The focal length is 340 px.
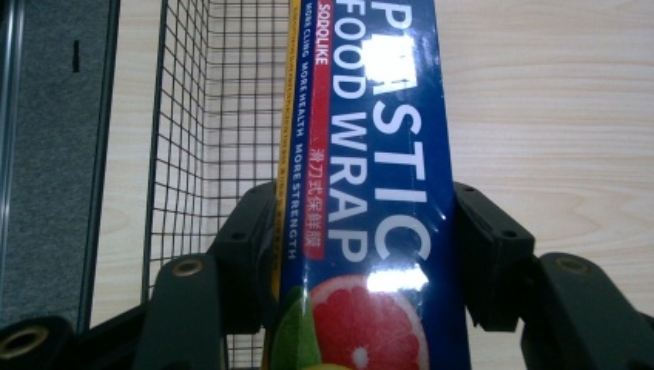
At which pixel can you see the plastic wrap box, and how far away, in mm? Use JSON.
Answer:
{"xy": [363, 185], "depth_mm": 83}

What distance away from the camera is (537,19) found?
0.277 meters

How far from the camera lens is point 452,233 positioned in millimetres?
82

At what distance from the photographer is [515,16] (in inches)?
10.89

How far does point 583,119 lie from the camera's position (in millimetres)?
265

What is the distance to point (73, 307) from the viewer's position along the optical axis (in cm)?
83.8

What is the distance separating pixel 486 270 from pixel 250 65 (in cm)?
23.9

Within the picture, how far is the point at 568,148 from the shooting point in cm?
26.1

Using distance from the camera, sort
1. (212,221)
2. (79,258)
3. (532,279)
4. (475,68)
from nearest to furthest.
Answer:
(532,279), (212,221), (475,68), (79,258)

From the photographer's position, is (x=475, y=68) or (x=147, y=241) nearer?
(x=147, y=241)

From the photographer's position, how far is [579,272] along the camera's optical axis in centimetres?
6.3

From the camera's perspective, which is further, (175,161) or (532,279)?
(175,161)

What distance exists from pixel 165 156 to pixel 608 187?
1.104 feet

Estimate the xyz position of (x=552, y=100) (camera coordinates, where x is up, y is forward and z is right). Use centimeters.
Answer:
(6.8, 26.7, 18.1)

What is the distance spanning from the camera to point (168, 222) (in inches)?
9.32

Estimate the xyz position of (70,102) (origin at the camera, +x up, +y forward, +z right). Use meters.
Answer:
(0.227, 0.911, -0.706)

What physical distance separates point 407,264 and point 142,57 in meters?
0.269

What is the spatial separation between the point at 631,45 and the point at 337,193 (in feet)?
1.109
